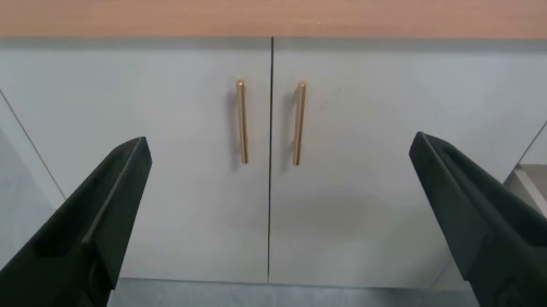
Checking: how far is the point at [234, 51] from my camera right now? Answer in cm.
Looks like 43.2 centimetres.

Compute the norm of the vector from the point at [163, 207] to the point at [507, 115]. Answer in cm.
Roughly 57.6 centimetres.

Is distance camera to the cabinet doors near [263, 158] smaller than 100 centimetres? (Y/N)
Y

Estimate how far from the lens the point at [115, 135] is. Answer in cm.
52.8 centimetres from the camera.

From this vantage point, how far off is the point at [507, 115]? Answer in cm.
Looks like 51.6 centimetres.

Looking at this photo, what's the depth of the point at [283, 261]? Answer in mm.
It's roughly 790 millimetres from the lens.

